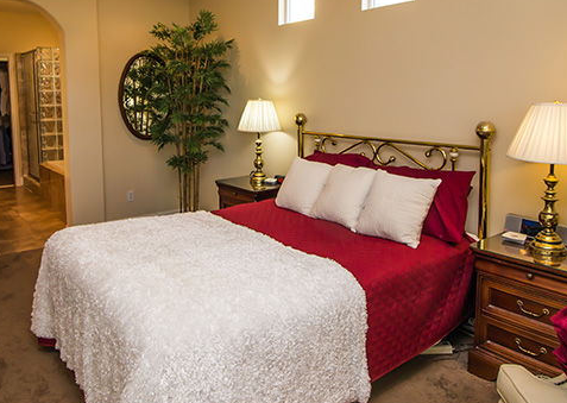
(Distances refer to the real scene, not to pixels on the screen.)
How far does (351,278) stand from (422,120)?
4.85 ft

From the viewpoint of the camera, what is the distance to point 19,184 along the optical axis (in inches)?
320

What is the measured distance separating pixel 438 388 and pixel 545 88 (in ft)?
5.47

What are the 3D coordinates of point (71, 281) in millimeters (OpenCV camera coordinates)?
(-987, 371, 2445)

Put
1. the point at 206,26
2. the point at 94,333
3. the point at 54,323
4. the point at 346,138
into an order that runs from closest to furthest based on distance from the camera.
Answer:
the point at 94,333, the point at 54,323, the point at 346,138, the point at 206,26

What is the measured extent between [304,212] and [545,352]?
5.34ft

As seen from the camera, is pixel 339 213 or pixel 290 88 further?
pixel 290 88

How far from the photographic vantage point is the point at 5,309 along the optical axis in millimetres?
3608

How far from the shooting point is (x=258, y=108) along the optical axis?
4.31 meters

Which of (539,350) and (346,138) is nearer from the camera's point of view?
(539,350)

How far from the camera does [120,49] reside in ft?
17.1

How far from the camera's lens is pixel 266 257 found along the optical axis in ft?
8.05

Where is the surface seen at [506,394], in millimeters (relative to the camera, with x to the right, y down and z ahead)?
(773, 665, 1717)

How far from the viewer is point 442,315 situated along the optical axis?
2611mm

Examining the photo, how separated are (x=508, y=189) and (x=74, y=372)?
2.53 m

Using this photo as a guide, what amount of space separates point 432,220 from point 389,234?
0.29m

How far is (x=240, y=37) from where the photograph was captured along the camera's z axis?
486cm

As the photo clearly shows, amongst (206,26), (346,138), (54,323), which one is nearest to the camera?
(54,323)

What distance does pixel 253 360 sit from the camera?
1830 mm

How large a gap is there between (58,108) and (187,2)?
2747mm

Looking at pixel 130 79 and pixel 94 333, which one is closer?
pixel 94 333

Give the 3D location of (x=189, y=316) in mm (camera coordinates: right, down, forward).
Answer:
(-331, 409, 1834)

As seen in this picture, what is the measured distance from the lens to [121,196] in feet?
17.9
